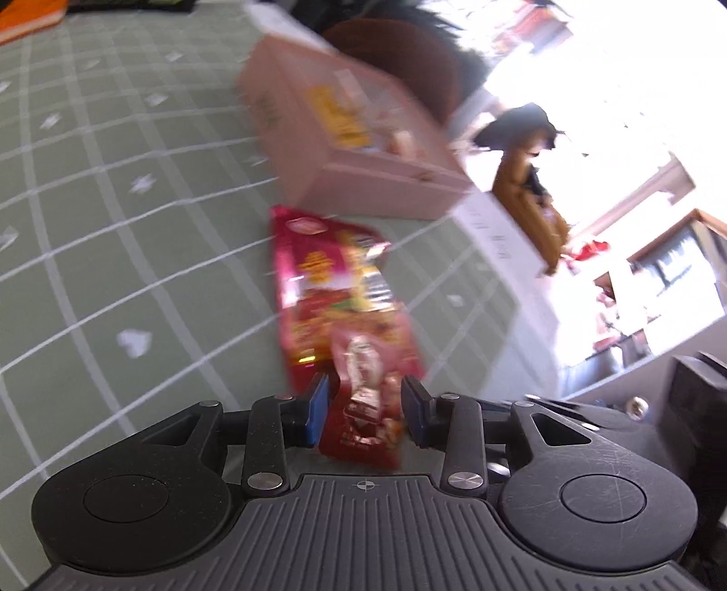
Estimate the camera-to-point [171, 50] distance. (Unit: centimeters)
25.7 cm
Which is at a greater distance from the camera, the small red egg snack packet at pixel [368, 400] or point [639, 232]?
Point [639, 232]
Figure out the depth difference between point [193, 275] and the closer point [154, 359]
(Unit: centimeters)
3.4 cm
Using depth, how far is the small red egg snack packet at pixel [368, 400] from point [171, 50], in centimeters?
40.7 cm
